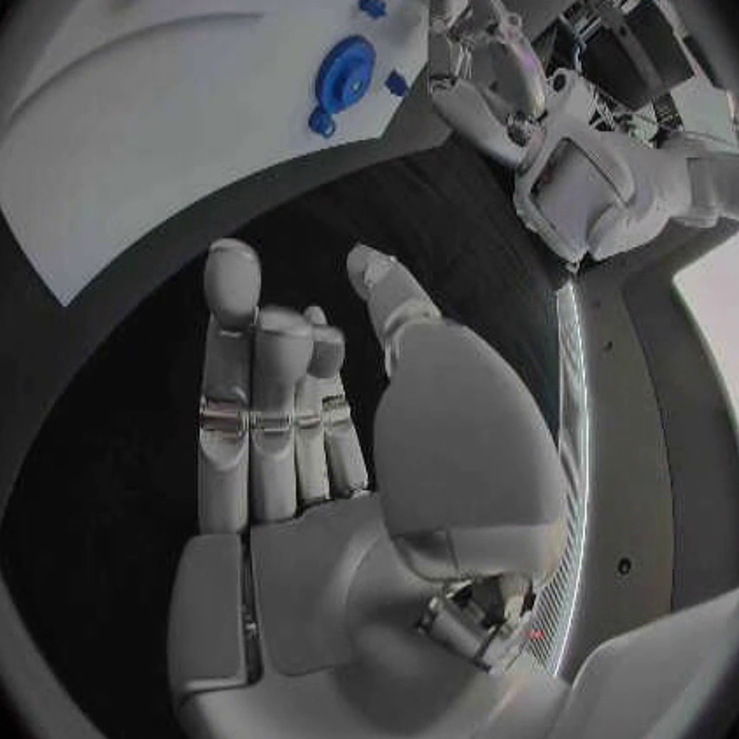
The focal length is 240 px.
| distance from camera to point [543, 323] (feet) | 5 |
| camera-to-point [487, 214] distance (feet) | 4 |
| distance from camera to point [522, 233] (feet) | 6 |
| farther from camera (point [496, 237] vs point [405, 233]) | point [496, 237] |
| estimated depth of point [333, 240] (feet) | 2 |
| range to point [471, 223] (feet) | 4 |
